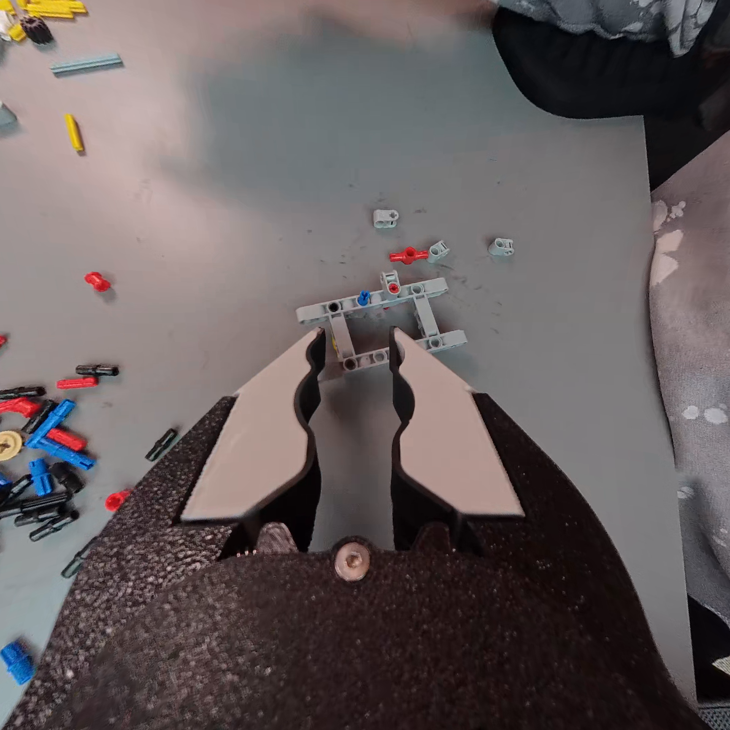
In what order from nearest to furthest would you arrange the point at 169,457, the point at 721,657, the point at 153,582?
the point at 153,582 → the point at 169,457 → the point at 721,657

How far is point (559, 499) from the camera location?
0.066 m

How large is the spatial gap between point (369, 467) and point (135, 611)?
0.393ft

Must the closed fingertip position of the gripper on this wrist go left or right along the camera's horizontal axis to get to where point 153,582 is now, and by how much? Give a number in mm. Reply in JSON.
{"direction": "left", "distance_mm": 36}

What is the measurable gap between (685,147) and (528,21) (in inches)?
7.34

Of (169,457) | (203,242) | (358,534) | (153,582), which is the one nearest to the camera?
(153,582)

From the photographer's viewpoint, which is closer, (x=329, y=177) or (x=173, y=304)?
(x=173, y=304)

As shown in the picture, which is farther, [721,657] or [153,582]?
[721,657]

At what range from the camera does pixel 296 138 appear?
20.3 cm

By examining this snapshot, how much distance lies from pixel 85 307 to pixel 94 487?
90 mm

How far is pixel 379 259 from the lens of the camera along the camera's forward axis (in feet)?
0.628

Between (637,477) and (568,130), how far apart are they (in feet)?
0.850

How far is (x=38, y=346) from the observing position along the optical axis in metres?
0.151

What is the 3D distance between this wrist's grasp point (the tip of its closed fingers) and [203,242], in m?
0.112

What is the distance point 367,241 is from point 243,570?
0.182 metres

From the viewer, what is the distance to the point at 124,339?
158 mm

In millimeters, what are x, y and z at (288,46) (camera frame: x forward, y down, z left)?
(220, -229, 55)

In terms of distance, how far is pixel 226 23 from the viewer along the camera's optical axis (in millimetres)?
216

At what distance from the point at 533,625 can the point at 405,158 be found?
247 millimetres

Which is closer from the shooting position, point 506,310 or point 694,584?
point 506,310

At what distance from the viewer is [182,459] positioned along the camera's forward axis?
0.074 metres

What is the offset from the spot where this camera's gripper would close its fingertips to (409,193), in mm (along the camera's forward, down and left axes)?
(53, -101, -30)

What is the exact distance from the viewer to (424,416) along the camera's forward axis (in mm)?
88

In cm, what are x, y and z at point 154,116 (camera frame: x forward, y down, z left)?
(19.1, -15.4, 13.1)

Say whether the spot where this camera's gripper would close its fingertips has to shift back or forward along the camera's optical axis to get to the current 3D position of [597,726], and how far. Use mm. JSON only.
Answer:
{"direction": "back", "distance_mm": 116}

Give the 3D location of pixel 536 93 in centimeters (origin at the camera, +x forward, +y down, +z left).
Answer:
(23.8, -21.1, -13.3)

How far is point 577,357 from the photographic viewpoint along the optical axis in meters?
0.195
